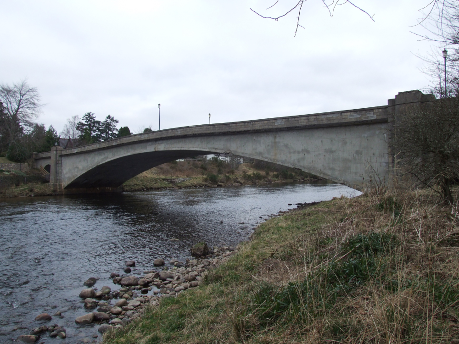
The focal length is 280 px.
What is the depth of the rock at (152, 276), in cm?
718.8
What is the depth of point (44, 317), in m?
5.36
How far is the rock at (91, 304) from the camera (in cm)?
589.5
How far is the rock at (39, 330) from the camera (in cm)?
492.2
